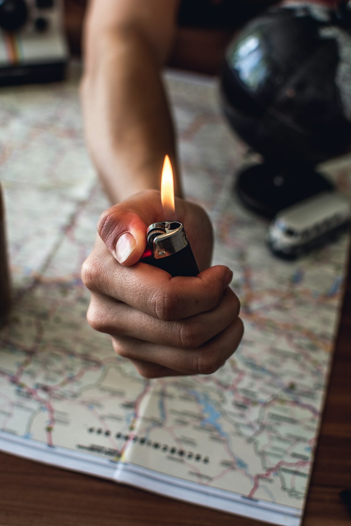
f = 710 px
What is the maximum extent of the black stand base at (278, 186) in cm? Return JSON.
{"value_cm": 8.6}

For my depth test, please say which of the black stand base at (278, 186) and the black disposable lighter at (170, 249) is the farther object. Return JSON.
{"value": "black stand base"}

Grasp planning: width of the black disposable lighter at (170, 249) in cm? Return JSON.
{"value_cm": 2.3}

